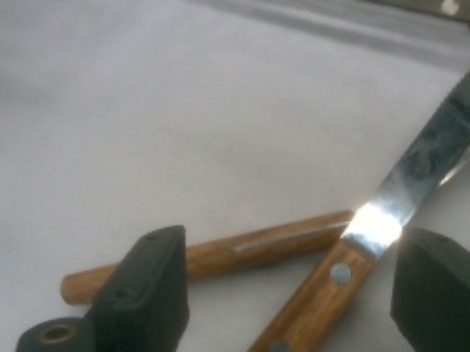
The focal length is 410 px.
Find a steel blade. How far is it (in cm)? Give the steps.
Pixel: (431, 156)
Edge pixels: (428, 123), (464, 151)
Apparent size = √((464 - 428)² + (151 - 123)²) = 46 px
Actual size ≈ 1.4 cm
Depth = focal length · actual size / apparent size = 410 · 1.4 / 46 = 12.5 cm
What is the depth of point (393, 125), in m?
0.157
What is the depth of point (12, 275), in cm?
15.8
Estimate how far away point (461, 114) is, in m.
0.134
